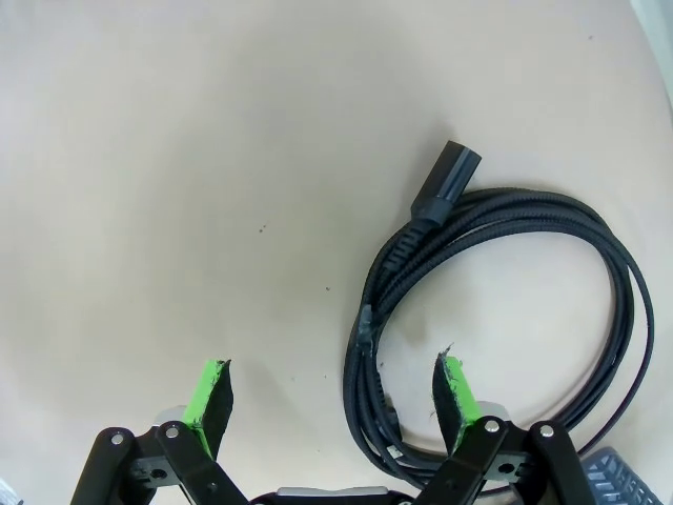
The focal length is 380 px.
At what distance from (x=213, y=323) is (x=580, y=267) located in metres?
0.180

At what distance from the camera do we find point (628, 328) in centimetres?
16.6

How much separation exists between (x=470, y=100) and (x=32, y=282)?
232 millimetres

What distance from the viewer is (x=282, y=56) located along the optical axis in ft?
0.434

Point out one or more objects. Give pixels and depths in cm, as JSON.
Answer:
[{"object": "loose plug", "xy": [448, 179], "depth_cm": 13.1}]

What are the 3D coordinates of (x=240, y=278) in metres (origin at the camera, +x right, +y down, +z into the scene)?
(-0.041, 0.007, 0.160)

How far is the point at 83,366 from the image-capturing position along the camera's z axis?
173 millimetres

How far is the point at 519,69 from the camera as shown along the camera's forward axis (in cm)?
13.5

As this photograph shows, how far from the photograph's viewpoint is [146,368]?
6.81 inches

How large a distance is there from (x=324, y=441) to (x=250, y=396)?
4.8cm

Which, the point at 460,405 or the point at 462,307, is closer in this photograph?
the point at 460,405

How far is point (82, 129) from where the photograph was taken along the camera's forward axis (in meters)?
0.136

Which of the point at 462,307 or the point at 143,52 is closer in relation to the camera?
the point at 143,52

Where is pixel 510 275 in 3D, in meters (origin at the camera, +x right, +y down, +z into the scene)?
(0.080, 0.006, 0.163)

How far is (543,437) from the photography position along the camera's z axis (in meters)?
0.083

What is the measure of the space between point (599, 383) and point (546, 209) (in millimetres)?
120

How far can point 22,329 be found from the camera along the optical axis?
0.165 metres

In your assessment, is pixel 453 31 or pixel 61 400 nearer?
pixel 453 31
